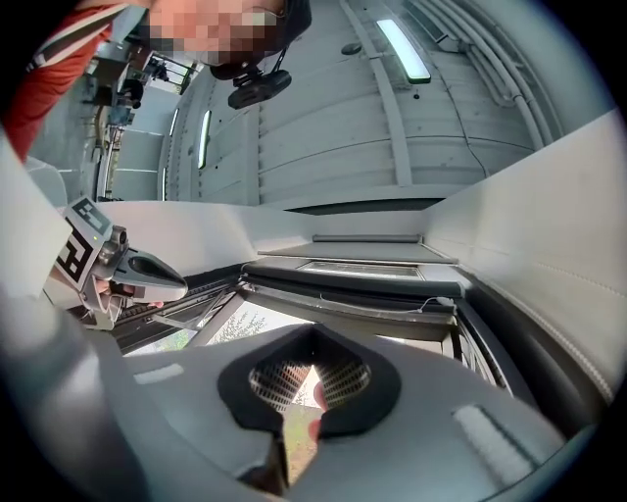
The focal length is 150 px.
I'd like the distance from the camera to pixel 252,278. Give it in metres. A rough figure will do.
0.5m.
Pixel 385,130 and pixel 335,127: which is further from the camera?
Pixel 335,127.
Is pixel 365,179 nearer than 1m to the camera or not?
No.
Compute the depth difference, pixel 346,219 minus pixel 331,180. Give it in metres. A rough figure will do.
-0.3m.
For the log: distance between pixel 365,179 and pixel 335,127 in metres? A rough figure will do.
0.7m.
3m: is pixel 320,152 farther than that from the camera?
No.
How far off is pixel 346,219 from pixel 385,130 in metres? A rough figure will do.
1.0m.
